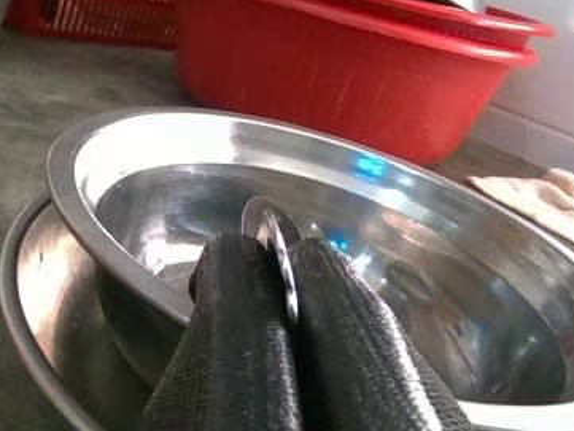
* **depth reading for pixel (56, 24):** 517 mm
* **foreground pick, pixel (155, 182) vs the thin spoon handle @ (290, 285):** the thin spoon handle @ (290, 285)
* **camera-to-pixel (80, 231) distance:** 133 mm
* **how much farther pixel (337, 105) is than pixel (207, 163):** 178 mm
* **distance from camera to pixel (546, 345):** 186 mm
* **viewer distance to pixel (473, 301):** 209 mm
* **pixel (546, 345) distance from pixel (80, 231):** 130 mm
* **d(the thin spoon handle @ (290, 285), pixel (155, 182)):** 127 mm
